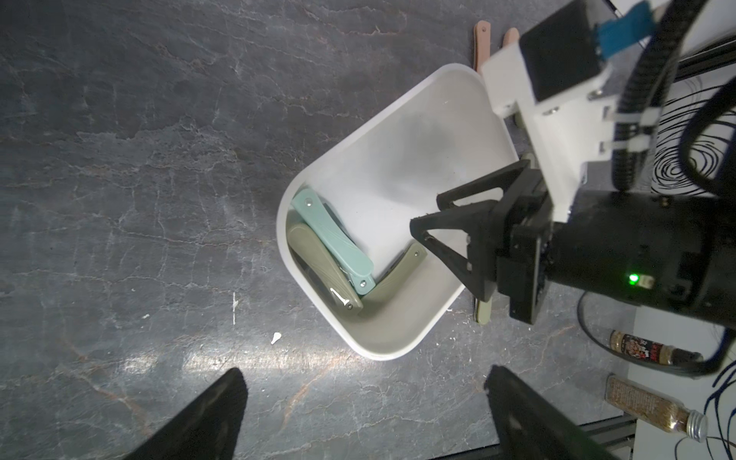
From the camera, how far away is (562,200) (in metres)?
0.136

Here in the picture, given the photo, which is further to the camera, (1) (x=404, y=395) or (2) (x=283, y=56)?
(1) (x=404, y=395)

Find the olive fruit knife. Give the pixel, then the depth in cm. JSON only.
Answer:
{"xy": [322, 270], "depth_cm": 22.6}

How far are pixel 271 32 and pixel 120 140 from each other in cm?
14.3

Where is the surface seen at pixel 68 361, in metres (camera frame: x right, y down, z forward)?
(-0.202, 0.082, 0.174)

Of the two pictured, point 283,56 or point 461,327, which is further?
point 461,327

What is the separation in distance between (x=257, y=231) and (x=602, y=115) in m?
0.237

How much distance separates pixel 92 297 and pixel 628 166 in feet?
1.097

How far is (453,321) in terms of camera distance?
0.326m

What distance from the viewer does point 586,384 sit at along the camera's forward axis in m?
0.468

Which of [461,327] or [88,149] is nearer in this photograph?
[88,149]

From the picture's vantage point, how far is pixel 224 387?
81mm

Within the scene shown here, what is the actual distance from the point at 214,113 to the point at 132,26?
70mm

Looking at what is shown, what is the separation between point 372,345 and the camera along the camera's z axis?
21.3 centimetres

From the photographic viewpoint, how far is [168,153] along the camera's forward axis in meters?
0.195

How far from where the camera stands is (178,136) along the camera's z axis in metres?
0.197

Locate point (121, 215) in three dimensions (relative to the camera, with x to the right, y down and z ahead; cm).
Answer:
(-17.4, -1.2, 18.4)

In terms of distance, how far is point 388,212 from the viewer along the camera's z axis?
0.278 metres

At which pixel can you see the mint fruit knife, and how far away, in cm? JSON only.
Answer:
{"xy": [333, 239], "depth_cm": 23.1}
